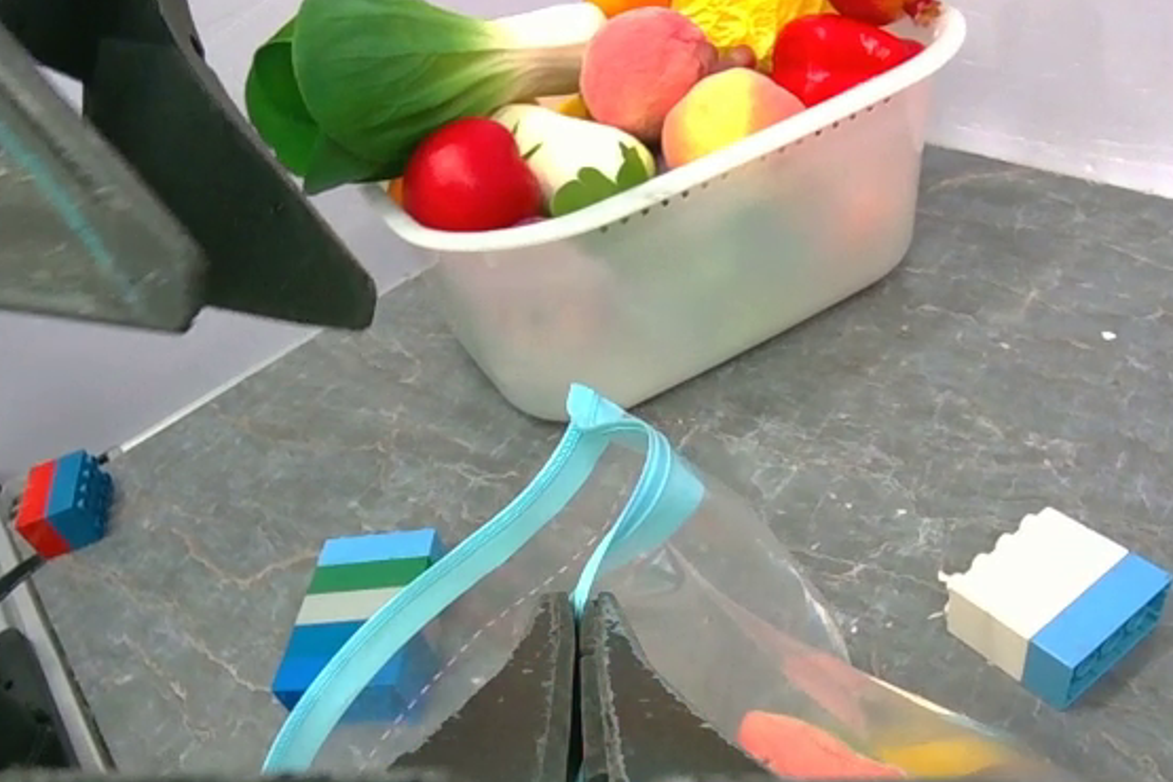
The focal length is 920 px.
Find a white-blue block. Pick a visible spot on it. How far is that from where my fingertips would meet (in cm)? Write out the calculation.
Where the fingertips would meet: at (579, 611), depth ~ 15.0 cm
White-blue block: at (1057, 599), depth ~ 36.8 cm
Ahead = object depth - fingertip depth = 36.8 - 15.0 = 21.8 cm
Right of the fingertips ~ 19.1 cm
Down from the fingertips ~ 2.0 cm
Distance = sqrt(ahead**2 + right**2 + down**2) = sqrt(21.8**2 + 19.1**2 + 2.0**2) = 29.1 cm
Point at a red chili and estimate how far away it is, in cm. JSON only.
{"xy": [833, 51], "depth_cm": 51.7}
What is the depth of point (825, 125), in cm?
45.6
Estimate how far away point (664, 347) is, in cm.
52.7
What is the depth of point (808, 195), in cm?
49.8
